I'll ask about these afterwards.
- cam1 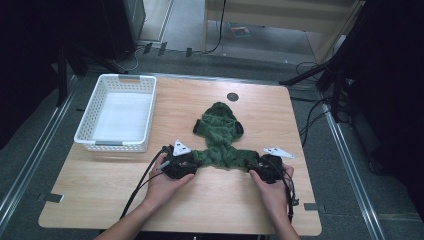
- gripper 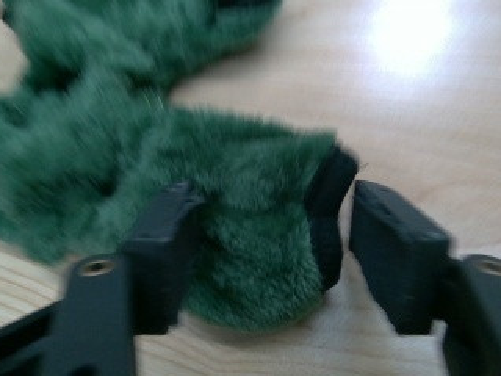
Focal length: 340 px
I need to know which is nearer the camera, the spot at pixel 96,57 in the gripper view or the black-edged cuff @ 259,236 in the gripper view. black-edged cuff @ 259,236 in the gripper view
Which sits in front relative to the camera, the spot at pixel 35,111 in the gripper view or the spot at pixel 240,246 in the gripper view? spot at pixel 240,246 in the gripper view
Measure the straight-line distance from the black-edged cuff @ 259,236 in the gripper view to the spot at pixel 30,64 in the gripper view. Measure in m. 0.140
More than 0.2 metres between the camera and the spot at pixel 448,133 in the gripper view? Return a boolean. False
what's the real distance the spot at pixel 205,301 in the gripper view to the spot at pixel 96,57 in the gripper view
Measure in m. 0.109
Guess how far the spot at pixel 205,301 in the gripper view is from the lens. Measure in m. 0.092
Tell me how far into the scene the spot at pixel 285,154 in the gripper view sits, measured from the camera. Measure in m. 0.094
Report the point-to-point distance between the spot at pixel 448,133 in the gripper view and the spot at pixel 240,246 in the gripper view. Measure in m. 0.098
